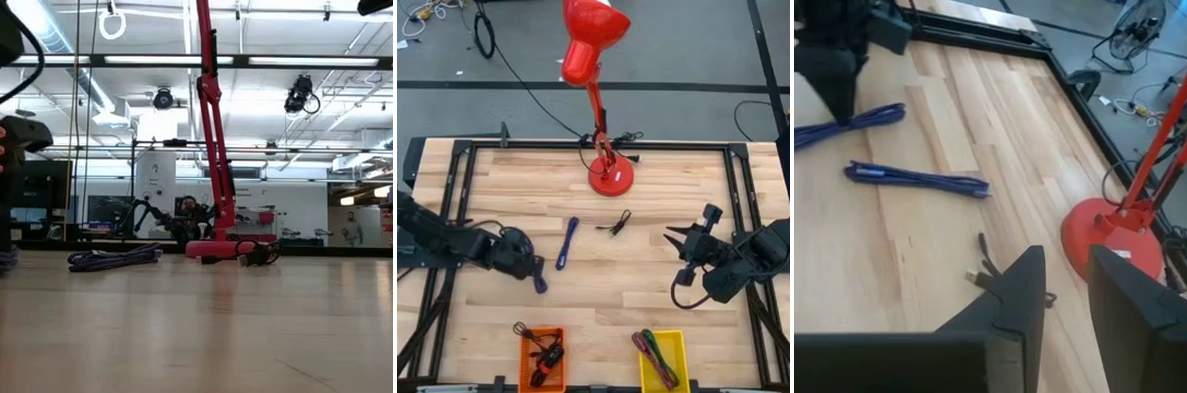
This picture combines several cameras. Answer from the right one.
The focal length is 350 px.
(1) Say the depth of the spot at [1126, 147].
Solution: roughly 2.286m
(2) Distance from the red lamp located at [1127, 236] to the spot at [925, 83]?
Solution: roughly 0.392m
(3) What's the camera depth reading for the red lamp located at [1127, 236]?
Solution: roughly 0.468m
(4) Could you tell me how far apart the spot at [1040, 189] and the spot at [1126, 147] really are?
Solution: roughly 1.986m
